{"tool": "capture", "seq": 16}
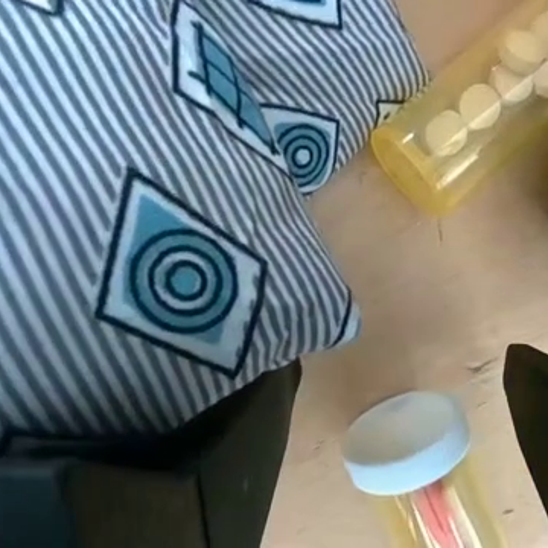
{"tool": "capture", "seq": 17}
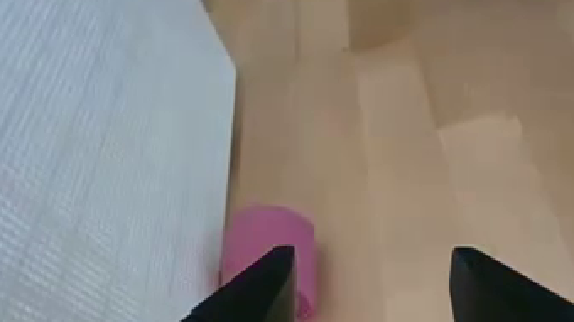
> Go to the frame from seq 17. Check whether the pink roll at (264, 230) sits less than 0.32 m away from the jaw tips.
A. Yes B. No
A. Yes
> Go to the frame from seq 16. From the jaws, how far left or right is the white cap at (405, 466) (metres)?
0.002 m right
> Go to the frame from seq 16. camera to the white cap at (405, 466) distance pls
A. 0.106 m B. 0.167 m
A. 0.106 m
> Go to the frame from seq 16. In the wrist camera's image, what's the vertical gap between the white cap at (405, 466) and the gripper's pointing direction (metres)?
0.019 m down
